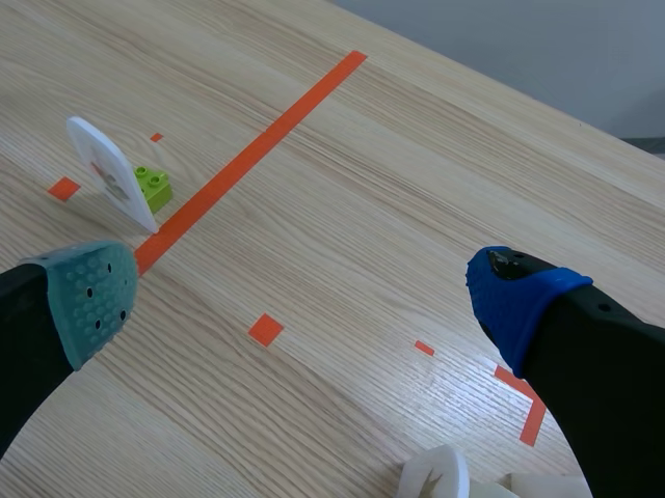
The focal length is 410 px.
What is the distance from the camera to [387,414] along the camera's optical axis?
0.930 ft

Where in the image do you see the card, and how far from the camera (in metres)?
(109, 172), 0.290 metres

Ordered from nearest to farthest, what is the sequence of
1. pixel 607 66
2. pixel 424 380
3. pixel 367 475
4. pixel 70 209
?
pixel 367 475 < pixel 424 380 < pixel 70 209 < pixel 607 66

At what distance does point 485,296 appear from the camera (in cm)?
10.4

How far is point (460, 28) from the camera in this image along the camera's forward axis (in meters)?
1.086

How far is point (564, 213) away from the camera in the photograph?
15.17 inches

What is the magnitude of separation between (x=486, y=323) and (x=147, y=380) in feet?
0.832

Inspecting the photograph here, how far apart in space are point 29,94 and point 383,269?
38.2 cm

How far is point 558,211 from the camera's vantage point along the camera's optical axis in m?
0.386

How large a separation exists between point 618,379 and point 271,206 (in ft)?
1.028

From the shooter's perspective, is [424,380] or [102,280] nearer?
[102,280]

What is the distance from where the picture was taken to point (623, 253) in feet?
1.209

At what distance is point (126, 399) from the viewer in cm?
27.0

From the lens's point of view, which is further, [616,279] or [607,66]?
[607,66]

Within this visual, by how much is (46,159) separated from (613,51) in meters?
1.358

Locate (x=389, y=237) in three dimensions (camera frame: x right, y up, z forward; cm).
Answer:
(4.3, 0.9, 35.4)

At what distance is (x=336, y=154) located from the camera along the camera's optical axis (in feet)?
1.293

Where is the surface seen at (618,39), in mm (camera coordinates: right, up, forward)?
(760, 564, 1090)

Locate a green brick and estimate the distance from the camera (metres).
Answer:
[154,187], 0.332 metres
